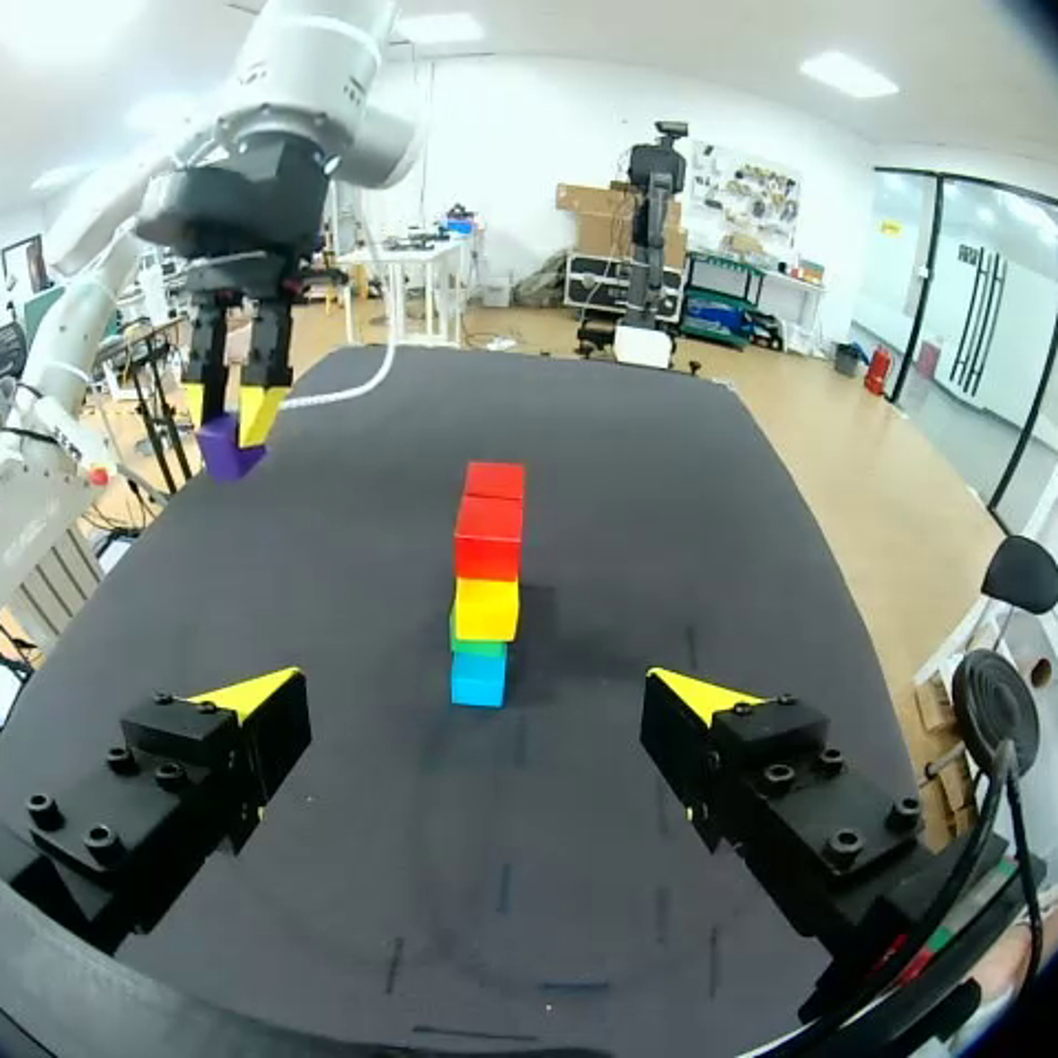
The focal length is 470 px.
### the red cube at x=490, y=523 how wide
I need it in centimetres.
3.0 centimetres

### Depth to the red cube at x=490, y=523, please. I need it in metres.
0.221 metres

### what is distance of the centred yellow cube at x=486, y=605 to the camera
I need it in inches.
8.9 inches

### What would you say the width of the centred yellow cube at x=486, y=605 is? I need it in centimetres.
3.2 centimetres

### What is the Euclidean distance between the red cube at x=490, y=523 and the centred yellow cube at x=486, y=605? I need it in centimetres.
4.1 centimetres

